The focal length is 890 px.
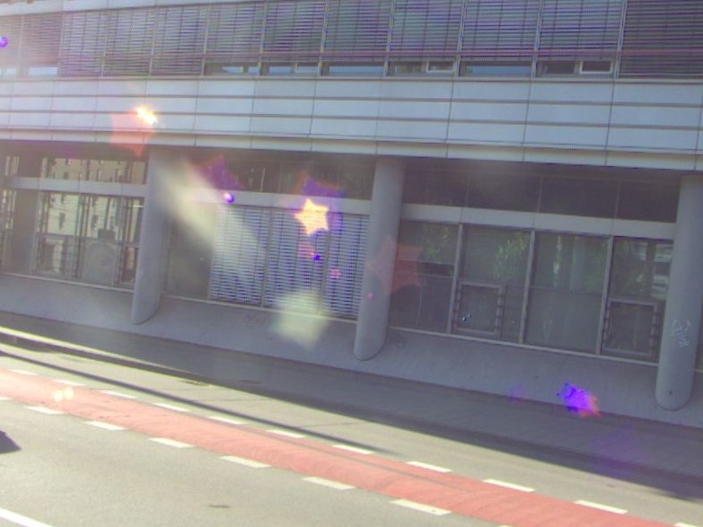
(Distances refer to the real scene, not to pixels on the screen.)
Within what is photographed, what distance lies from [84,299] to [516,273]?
10888 millimetres

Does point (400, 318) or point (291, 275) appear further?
point (291, 275)

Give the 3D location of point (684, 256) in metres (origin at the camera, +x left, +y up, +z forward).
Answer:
(-5.70, 0.13, 14.89)

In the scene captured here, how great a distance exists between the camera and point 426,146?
667 inches

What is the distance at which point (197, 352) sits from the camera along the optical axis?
1957 centimetres

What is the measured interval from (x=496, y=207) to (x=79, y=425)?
10.2m

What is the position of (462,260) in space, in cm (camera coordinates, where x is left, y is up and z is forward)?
(-227, 5, 1785)

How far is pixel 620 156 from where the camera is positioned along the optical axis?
50.0 feet

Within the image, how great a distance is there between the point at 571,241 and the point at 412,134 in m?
3.65

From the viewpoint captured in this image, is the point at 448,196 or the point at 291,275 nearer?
the point at 448,196

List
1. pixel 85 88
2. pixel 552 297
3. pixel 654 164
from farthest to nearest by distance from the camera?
pixel 85 88
pixel 552 297
pixel 654 164

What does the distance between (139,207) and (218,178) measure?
2646 mm

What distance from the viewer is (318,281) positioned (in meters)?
19.1

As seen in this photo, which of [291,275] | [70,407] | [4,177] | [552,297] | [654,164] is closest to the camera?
[70,407]

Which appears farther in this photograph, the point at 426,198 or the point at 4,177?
the point at 4,177

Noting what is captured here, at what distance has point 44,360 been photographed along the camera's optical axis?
16172mm

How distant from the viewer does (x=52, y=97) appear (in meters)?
22.0

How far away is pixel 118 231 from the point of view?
869 inches

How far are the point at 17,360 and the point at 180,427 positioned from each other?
6468 millimetres

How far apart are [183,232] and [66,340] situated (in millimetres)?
3898

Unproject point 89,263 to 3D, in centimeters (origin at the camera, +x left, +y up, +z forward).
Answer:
(662, -4, 2303)

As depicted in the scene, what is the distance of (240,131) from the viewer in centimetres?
1902

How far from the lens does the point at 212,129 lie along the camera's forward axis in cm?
1943
